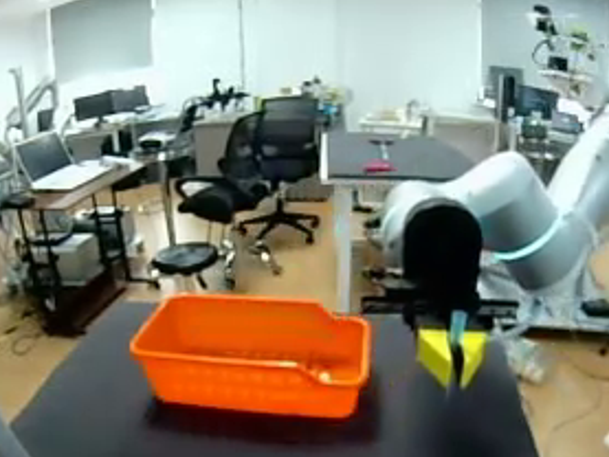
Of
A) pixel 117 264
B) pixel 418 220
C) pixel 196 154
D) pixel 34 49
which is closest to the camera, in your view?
pixel 418 220

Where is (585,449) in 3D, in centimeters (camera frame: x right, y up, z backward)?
(103.4, -73.6, -132.4)

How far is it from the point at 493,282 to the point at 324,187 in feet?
6.730

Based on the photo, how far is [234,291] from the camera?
2.491 metres

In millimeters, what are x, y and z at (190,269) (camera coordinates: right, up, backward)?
(-497, -169, -1996)

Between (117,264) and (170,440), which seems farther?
(117,264)

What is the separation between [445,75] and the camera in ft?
15.858

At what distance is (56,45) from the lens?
5.390m

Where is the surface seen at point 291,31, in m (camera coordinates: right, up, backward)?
(-0.130, 2.182, -4.816)

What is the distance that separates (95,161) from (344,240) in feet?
4.748

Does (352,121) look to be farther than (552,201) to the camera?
Yes

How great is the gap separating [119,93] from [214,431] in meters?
5.691

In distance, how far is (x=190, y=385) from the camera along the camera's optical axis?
54.3 centimetres

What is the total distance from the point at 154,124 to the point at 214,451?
5002 millimetres

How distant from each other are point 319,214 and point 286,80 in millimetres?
2006

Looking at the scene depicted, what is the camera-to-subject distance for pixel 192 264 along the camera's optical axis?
2.001m

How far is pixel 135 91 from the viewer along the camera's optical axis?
17.666 ft

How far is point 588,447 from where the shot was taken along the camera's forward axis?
133.2 centimetres

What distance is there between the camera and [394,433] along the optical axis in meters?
0.514

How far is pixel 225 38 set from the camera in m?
5.149

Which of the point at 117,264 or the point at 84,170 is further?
the point at 117,264

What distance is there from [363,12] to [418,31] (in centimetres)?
61.7

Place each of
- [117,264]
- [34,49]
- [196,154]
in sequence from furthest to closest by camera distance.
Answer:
[34,49] > [196,154] > [117,264]
